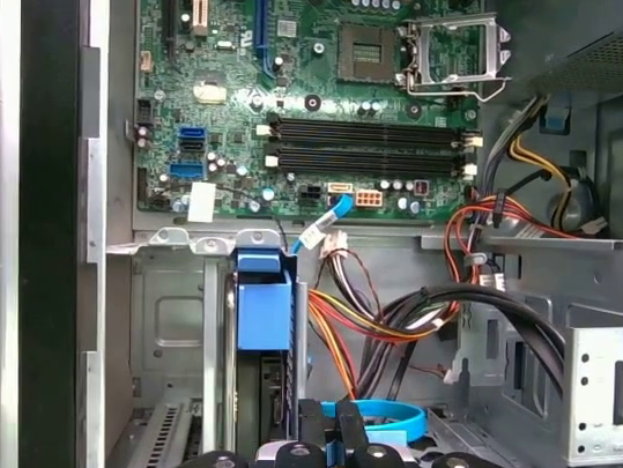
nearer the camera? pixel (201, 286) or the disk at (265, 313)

disk at (265, 313)

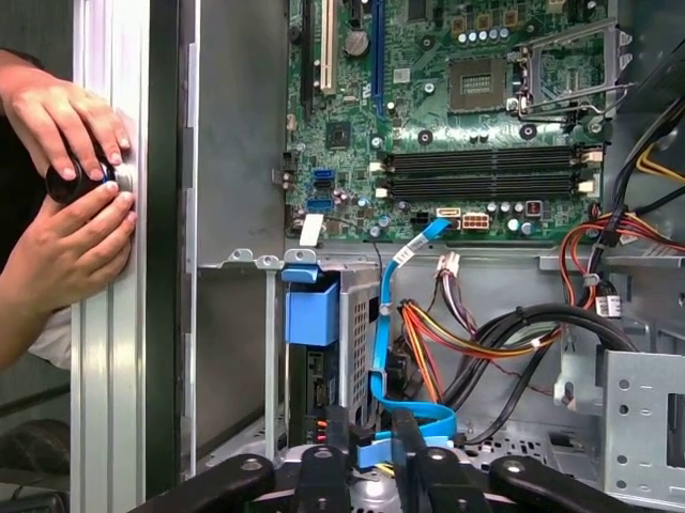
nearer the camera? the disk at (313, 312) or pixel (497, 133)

disk at (313, 312)

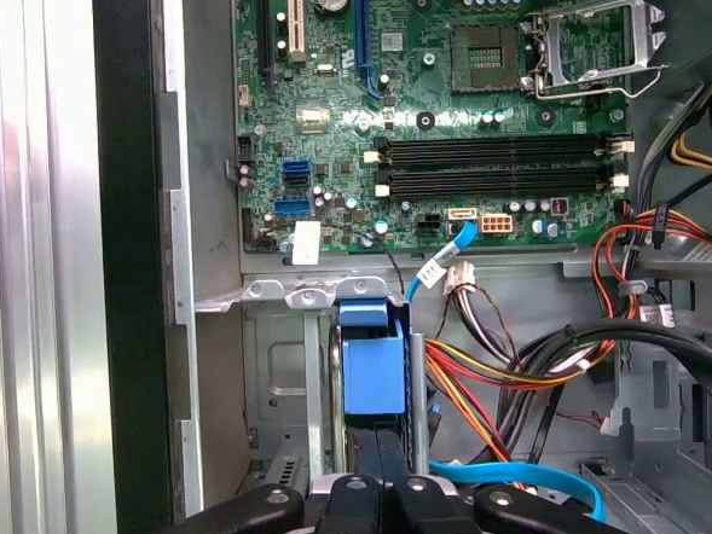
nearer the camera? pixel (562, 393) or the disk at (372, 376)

disk at (372, 376)

